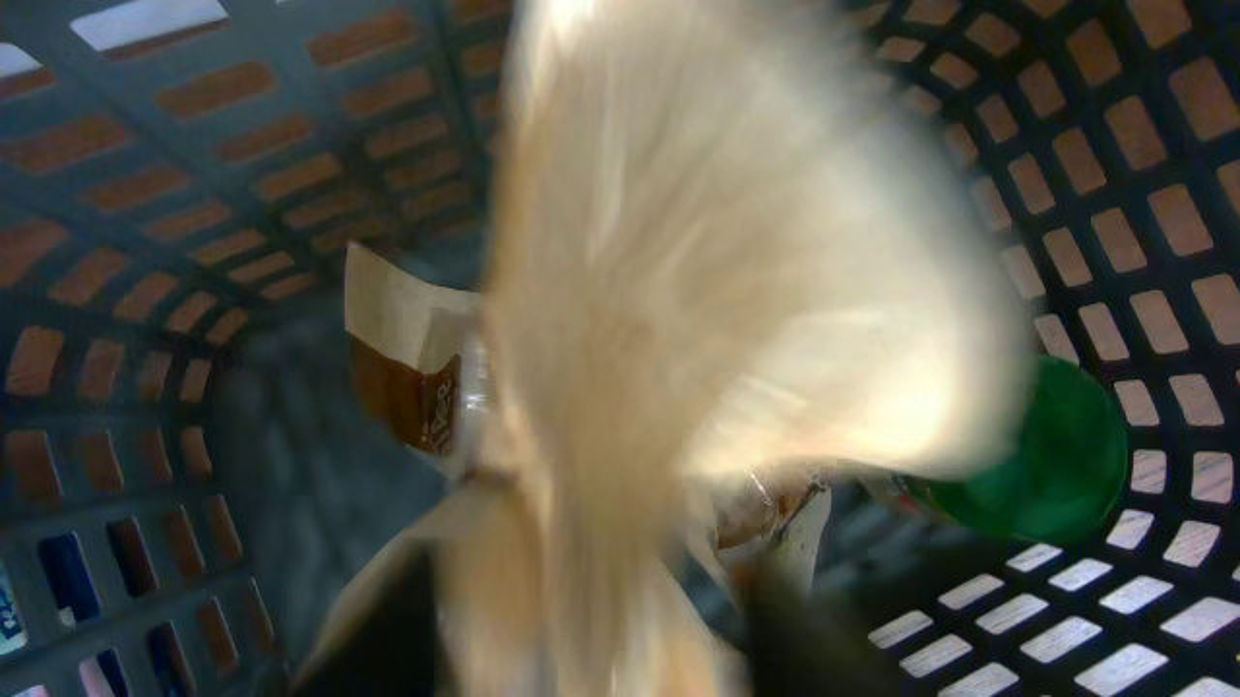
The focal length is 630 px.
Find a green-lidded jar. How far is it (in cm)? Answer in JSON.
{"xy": [1043, 496], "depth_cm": 21.6}
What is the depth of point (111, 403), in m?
0.217
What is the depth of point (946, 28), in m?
0.255
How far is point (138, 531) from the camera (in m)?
0.213
